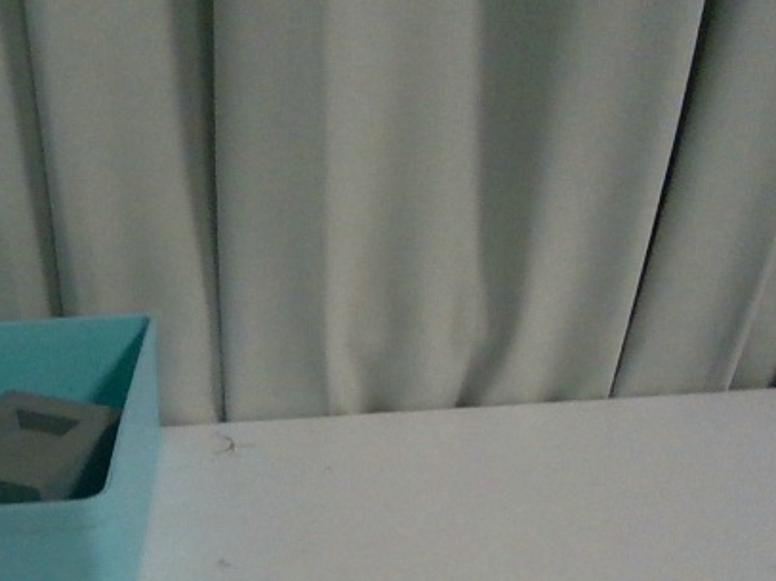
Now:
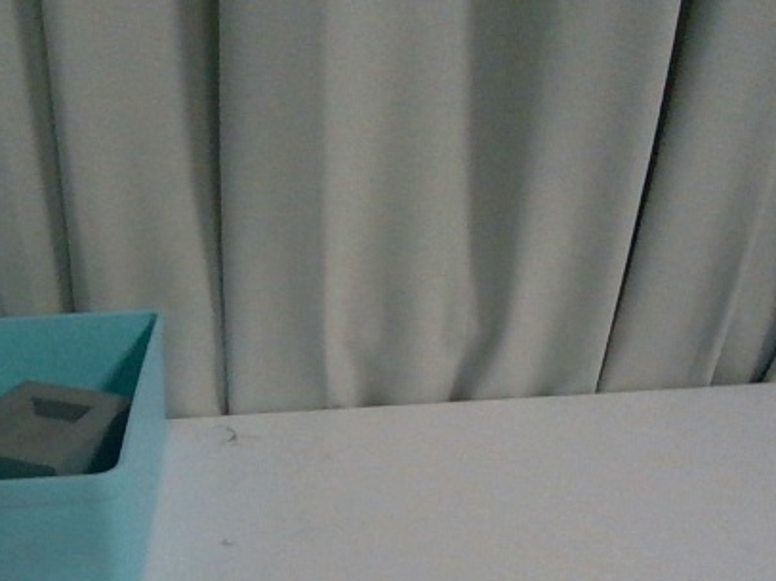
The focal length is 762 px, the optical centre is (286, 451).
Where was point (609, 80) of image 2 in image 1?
[629, 70]
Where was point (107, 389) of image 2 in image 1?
[96, 400]
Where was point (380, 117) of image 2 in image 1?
[385, 109]
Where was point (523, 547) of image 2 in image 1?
[537, 569]
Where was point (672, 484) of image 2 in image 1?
[692, 499]
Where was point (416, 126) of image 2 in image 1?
[423, 119]
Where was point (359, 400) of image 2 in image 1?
[362, 406]
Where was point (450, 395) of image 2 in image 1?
[458, 400]
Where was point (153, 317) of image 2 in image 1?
[145, 321]
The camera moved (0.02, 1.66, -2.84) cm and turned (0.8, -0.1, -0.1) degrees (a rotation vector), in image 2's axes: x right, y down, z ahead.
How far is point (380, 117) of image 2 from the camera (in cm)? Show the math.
Same point in image 1: (385, 109)
Lens distortion: small
With the camera's turn undone = (385, 109) rotated by (-0.8, 0.1, 0.1) degrees = (386, 122)
Shift in x = 386 − 380 = 6 px, too small to triangulate
Estimated depth ≈ 52.7 cm
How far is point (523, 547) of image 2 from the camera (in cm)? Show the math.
Same point in image 1: (537, 569)
Lens distortion: small
With the camera's turn undone = (537, 569) rotated by (-0.8, 0.1, 0.1) degrees = (539, 580)
Shift in y = 580 − 547 = 33 px
Pixels from centre = 580 − 451 = 129 px
Depth = (focal length × move down − pixels from centre × move ahead) / shift = (762 × 1.66 − 129 × (-2.84)) / 33 = (1264.92 − (-366.36)) / 33 = 1631.28 / 33 = 49.4 cm
